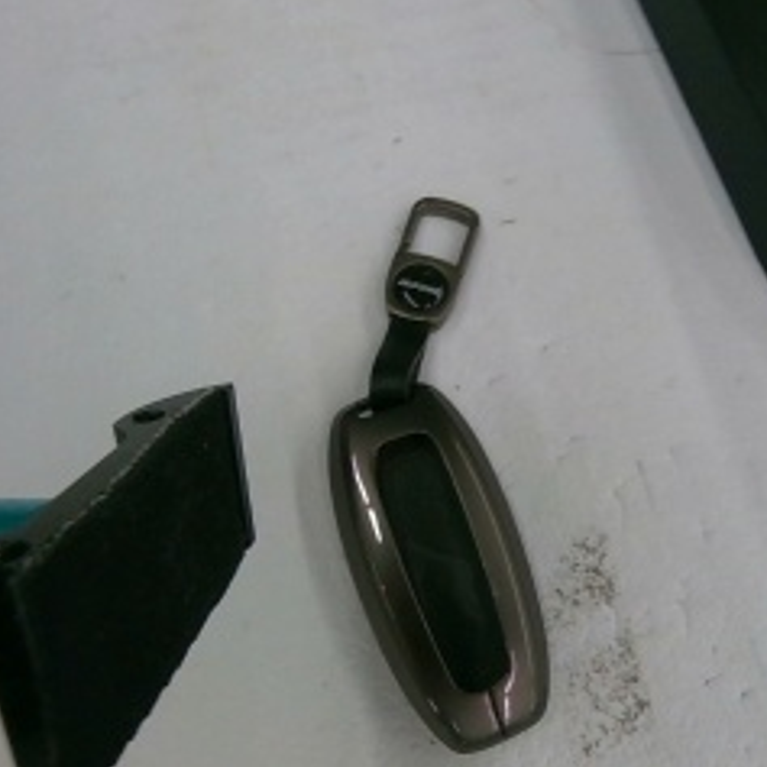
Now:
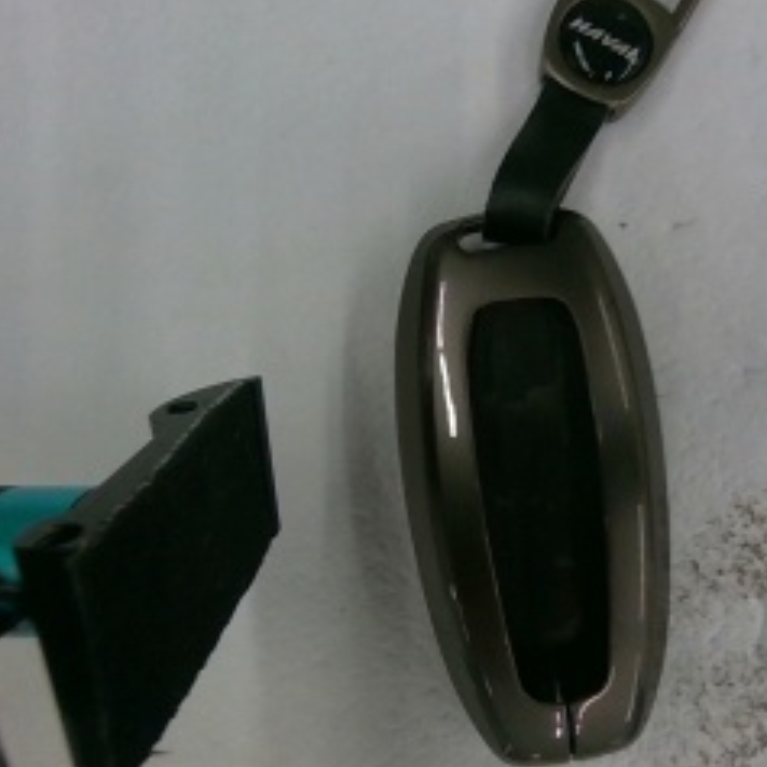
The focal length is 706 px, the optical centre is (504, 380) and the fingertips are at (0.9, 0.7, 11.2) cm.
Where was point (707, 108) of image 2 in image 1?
[492, 311]
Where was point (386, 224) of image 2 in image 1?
[310, 419]
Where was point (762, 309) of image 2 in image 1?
[556, 417]
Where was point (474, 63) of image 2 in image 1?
[345, 315]
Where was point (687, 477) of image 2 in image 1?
[538, 533]
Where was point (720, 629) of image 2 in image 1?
[587, 632]
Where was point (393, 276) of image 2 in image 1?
[320, 448]
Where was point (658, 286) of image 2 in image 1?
[488, 418]
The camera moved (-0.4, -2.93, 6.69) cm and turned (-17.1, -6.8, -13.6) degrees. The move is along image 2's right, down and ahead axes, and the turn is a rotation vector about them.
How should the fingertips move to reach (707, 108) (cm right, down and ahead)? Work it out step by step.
Match in image 1: (492, 311)
Lens distortion: small
Corrected for the turn = (492, 311) rotated by (17.1, 6.8, 13.6) degrees = (623, 95)
Parallax in x = 623 - 707 = -84 px
Pixels from centre = 623 - 504 = 119 px
Depth = (focal length * move right - pixels from centre * move ahead) / parallax = (706 * (-0.4) - 119 * 6.69) / (-84) = (-282.4 - 796.11) / (-84) = -1078.51 / (-84) = 12.8 cm
Right of the camera = (x - centre x) * depth / focal length = (707 - 504) * 12.8 / 706 = 3.7 cm
Down from the camera = (y - centre y) * depth / focal length = (108 - 380) * 12.8 / 706 = -4.9 cm
From the fingertips = (right, down, depth) - fingertips = (3.7, -4.9, 12.8) - (0.9, 0.7, 11.2) = (2.8, -5.6, 1.6) cm
If I closed now, would that point be between the fingertips? no
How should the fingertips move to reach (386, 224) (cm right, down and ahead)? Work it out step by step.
Match in image 1: (310, 419)
Lens distortion: small
Corrected for the turn = (310, 419) rotated by (17.1, 6.8, 13.6) degrees = (414, 170)
Parallax in y = 170 - 224 = -54 px
Pixels from centre = 170 - 380 = -210 px
Depth = (focal length * move down - pixels from centre * move ahead) / parallax = (706 * (-2.93) - (-210) * 6.69) / (-54) = (-2068.58 - (-1404.9)) / (-54) = -663.68 / (-54) = 12.3 cm
Right of the camera = (x - centre x) * depth / focal length = (386 - 504) * 12.3 / 706 = -2.1 cm
Down from the camera = (y - centre y) * depth / focal length = (224 - 380) * 12.3 / 706 = -2.7 cm
From the fingertips = (right, down, depth) - fingertips = (-2.1, -2.7, 12.3) - (0.9, 0.7, 11.2) = (-3.0, -3.4, 1.1) cm
If I closed now, would that point be between the fingertips? no
